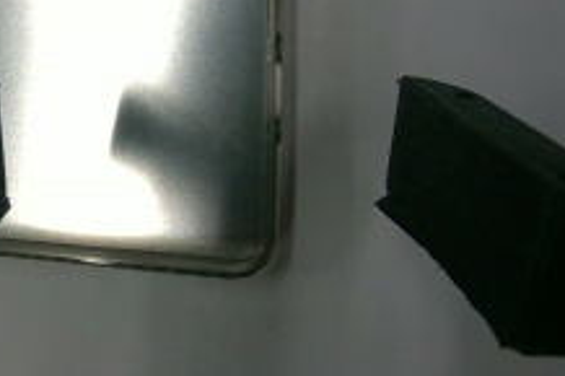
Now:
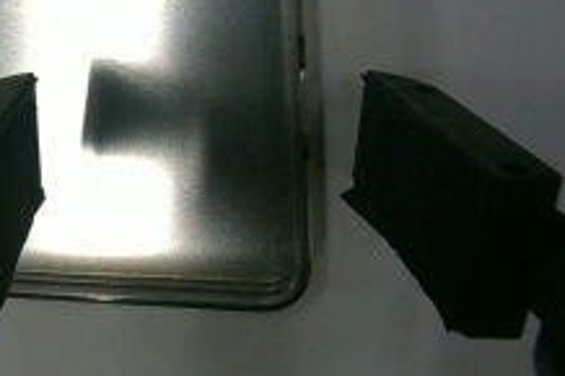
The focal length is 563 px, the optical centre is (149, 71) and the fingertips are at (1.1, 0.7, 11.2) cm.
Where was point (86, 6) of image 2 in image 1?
[97, 2]
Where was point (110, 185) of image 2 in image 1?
[101, 163]
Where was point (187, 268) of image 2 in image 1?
[165, 240]
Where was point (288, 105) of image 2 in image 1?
[265, 95]
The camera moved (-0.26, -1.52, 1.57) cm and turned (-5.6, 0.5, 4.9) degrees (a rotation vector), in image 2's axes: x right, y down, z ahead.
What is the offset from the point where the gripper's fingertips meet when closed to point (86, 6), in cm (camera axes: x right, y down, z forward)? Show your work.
Match in image 1: (97, 2)
Lens distortion: small
Without the rotation = (97, 2) rotated by (5.6, -0.5, -4.9) degrees = (83, -50)
Parallax in y = -50 - 6 = -56 px
Pixels from centre = -50 - 71 = -121 px
Depth = (focal length * move down - pixels from centre * move ahead) / parallax = (563 * (-1.52) - (-121) * 1.57) / (-56) = (-855.76 - (-189.97)) / (-56) = -665.79 / (-56) = 11.9 cm
Right of the camera = (x - centre x) * depth / focal length = (86 - 149) * 11.9 / 563 = -1.3 cm
Down from the camera = (y - centre y) * depth / focal length = (6 - 71) * 11.9 / 563 = -1.4 cm
Offset = (right, down, depth) - fingertips = (-1.3, -1.4, 11.9) - (1.1, 0.7, 11.2) = (-2.4, -2.1, 0.7) cm
If I closed now, would that point be between the fingertips? maybe
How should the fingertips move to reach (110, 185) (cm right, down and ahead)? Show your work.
Match in image 1: (101, 163)
Lens distortion: small
Without the rotation = (101, 163) rotated by (5.6, -0.5, -4.9) degrees = (102, 111)
Parallax in y = 111 - 185 = -74 px
Pixels from centre = 111 - 71 = 40 px
Depth = (focal length * move down - pixels from centre * move ahead) / parallax = (563 * (-1.52) - 40 * 1.57) / (-74) = (-855.76 - 62.8) / (-74) = -918.56 / (-74) = 12.4 cm
Right of the camera = (x - centre x) * depth / focal length = (110 - 149) * 12.4 / 563 = -0.9 cm
Down from the camera = (y - centre y) * depth / focal length = (185 - 71) * 12.4 / 563 = 2.5 cm
Offset = (right, down, depth) - fingertips = (-0.9, 2.5, 12.4) - (1.1, 0.7, 11.2) = (-2.0, 1.8, 1.2) cm
If I closed now, would that point be between the fingertips? no
